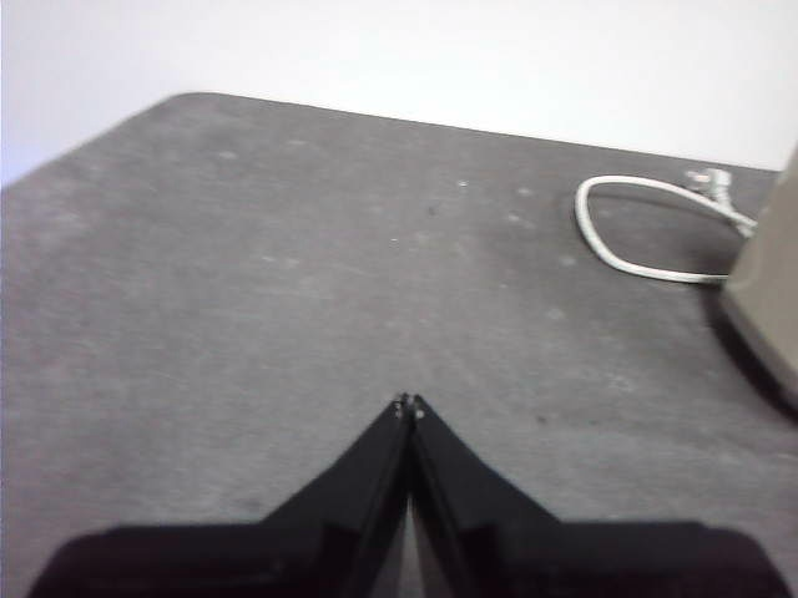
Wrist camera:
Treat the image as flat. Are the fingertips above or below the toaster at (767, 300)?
below
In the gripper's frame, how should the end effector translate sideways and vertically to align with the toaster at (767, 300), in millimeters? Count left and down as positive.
-219, 50
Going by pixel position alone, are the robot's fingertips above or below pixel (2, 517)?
above
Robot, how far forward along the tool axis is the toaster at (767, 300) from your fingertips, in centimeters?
21.0
